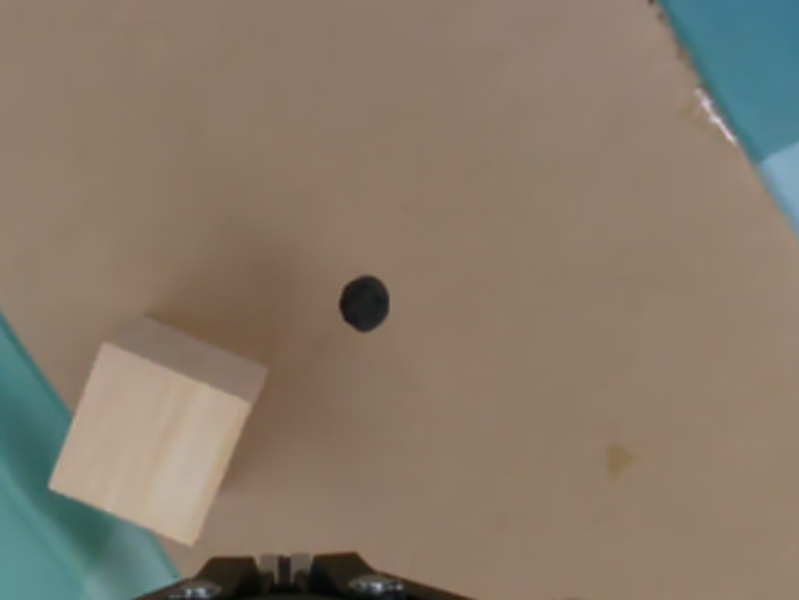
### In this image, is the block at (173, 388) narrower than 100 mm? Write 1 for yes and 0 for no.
1

